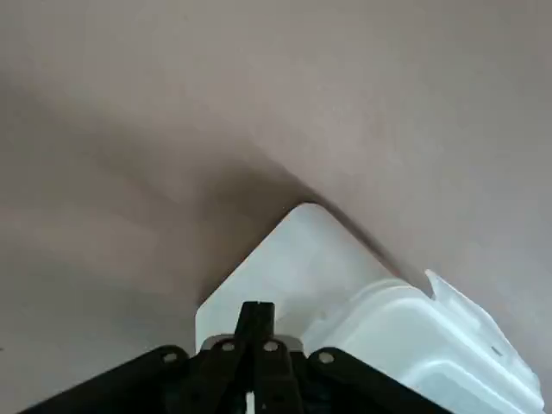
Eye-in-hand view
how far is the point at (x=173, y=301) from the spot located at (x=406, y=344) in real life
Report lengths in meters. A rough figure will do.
0.17

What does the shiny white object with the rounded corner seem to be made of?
It seems to be made of plastic.

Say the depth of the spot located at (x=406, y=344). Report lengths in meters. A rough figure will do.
0.13

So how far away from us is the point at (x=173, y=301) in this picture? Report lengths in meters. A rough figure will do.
0.25

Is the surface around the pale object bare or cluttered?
The surface around it is bare.

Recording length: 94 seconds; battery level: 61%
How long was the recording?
The recording was 94 seconds long.

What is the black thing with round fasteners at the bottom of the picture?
A robot gripper

